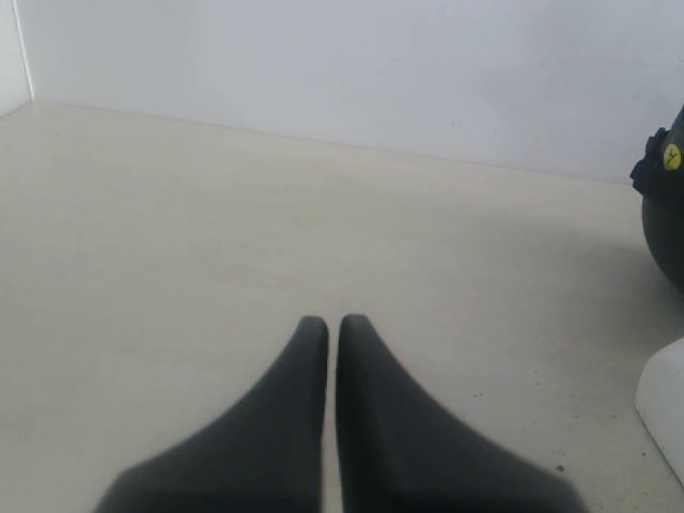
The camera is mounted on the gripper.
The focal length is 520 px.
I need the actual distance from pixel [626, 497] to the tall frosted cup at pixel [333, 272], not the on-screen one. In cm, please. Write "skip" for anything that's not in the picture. skip
